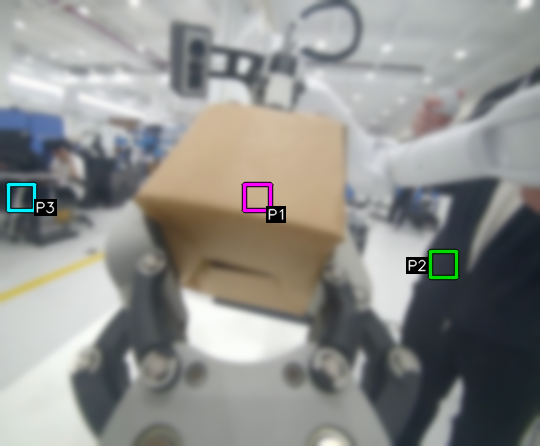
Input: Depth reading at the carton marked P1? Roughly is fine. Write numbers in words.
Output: Nine centimetres.
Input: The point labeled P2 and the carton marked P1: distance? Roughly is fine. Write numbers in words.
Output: Seventy-three centimetres.
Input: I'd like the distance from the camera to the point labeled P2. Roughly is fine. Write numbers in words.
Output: Sixty-four centimetres.
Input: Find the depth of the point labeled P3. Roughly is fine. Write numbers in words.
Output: Two hundred eighteen centimetres.
